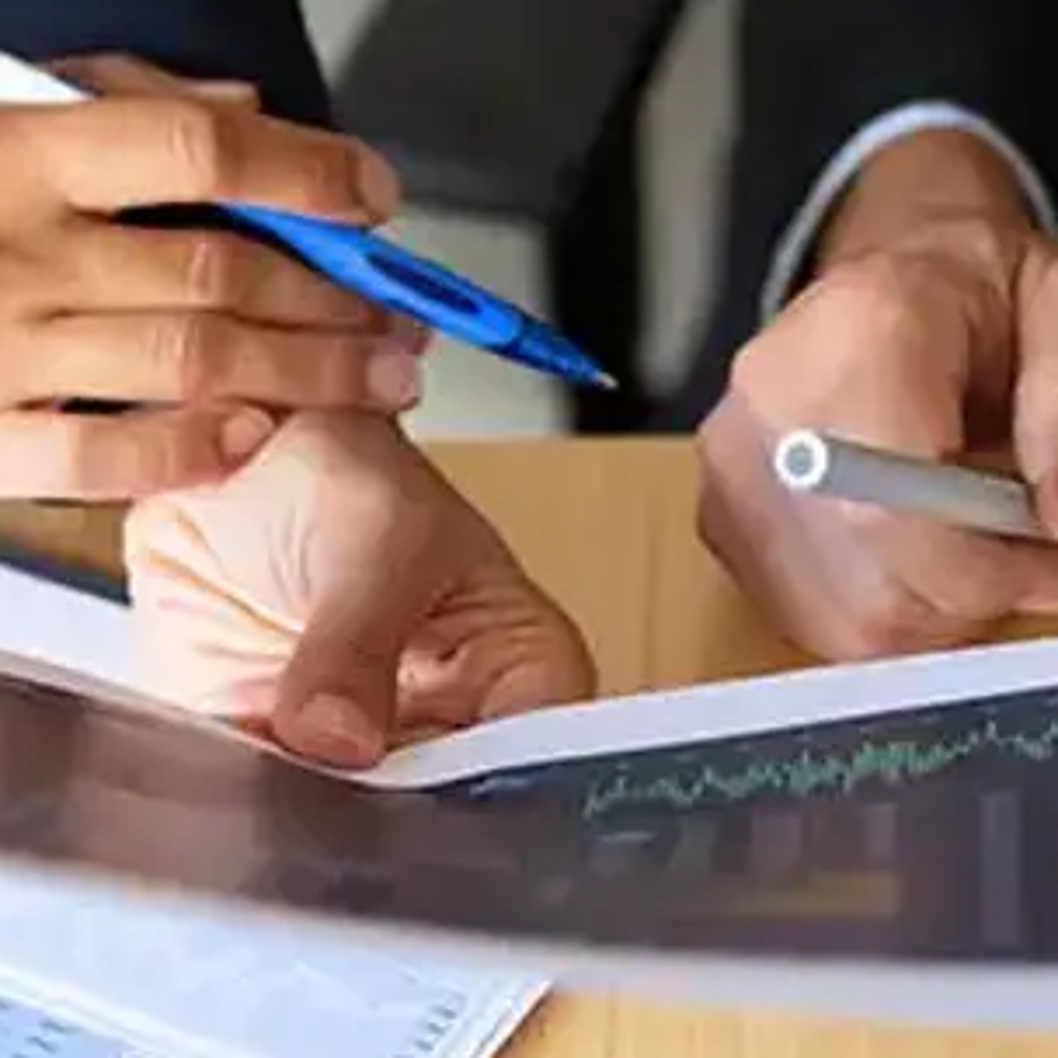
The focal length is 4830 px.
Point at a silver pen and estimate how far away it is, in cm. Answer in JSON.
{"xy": [906, 485], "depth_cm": 78.6}
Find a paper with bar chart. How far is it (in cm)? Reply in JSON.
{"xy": [743, 812], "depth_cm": 71.1}
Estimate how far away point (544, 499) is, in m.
0.87
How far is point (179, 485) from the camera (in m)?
0.82
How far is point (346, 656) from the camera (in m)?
0.77
